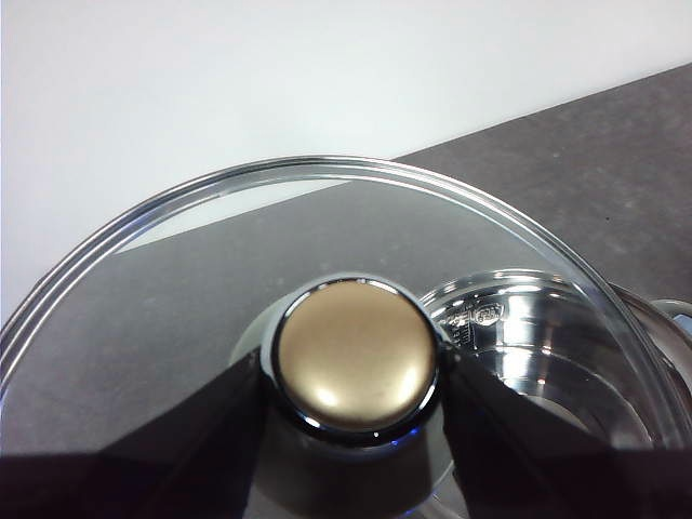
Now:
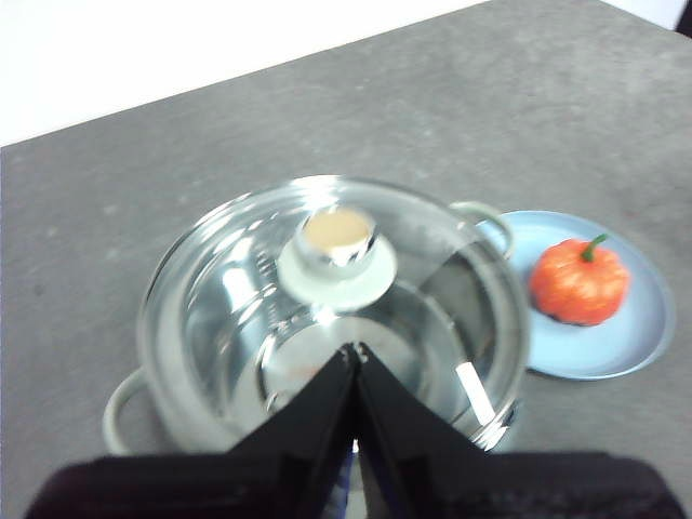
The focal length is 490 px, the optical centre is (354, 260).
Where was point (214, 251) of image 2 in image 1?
hidden
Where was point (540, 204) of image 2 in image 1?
out of view
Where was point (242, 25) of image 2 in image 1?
[446, 102]
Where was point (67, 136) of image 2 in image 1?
[296, 198]
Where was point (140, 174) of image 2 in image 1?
[350, 234]
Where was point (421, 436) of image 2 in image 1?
on the gripper
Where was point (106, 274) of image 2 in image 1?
hidden
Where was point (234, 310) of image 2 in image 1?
hidden
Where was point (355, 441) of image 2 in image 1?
on the gripper
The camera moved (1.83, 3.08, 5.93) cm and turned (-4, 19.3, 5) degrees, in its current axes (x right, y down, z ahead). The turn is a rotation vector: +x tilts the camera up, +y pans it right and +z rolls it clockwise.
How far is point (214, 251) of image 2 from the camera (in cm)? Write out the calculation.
In image 1: hidden, so can't triangulate
Depth by eye ≈ 35.5 cm
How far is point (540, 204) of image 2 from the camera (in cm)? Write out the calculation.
In image 1: out of view, so can't triangulate
Depth by eye ≈ 57.8 cm
